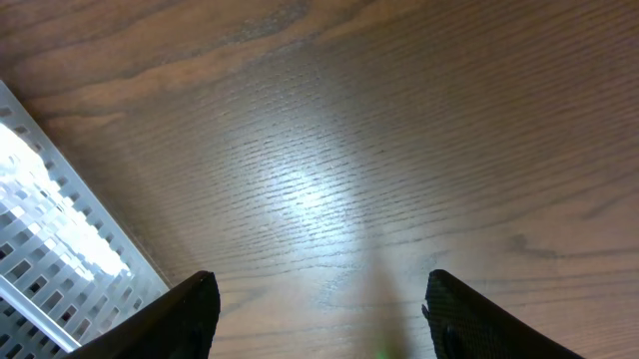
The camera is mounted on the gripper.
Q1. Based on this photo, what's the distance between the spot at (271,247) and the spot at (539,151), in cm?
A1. My estimate is 20.9cm.

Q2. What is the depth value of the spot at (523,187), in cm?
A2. 22.8cm, roughly.

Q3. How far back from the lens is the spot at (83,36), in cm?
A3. About 19.6cm.

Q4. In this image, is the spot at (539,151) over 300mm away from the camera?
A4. No.

